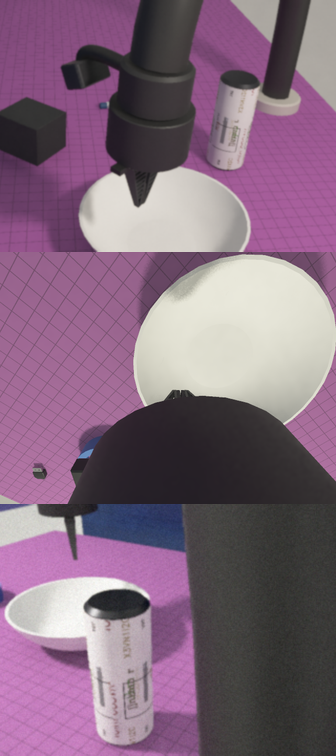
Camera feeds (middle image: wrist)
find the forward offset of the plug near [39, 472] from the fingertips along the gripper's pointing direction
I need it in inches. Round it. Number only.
3

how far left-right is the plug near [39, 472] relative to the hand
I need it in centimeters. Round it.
22 left

